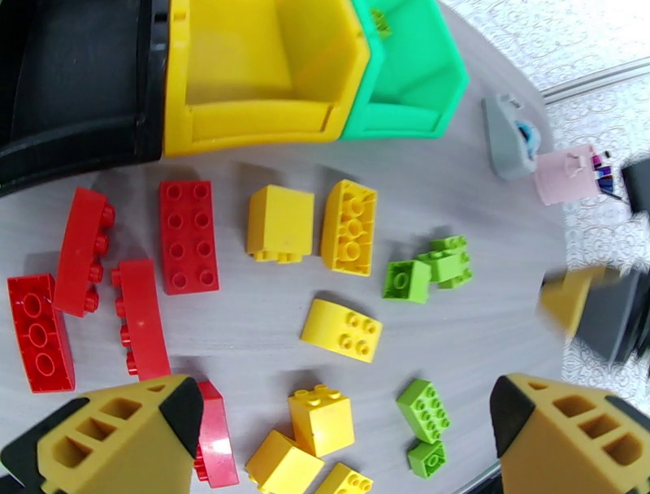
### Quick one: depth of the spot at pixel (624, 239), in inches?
20.4 in

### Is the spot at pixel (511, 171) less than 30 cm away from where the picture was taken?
no

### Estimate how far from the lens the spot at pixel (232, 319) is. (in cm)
20.9 cm

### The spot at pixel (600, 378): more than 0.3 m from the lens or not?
yes

